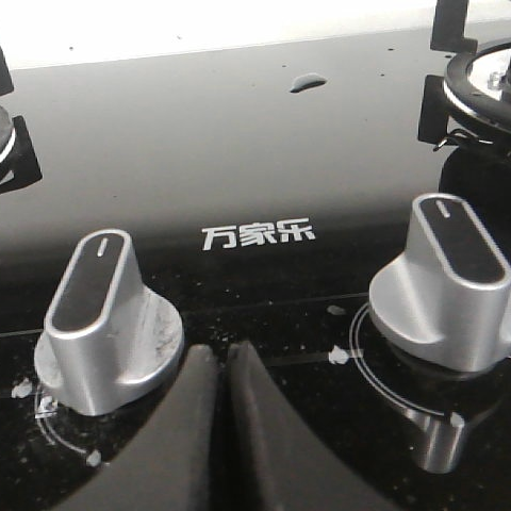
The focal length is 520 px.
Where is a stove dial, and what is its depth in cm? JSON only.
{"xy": [446, 303], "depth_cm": 14.2}
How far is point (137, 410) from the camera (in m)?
0.16
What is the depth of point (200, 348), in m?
0.10
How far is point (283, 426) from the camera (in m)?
0.07
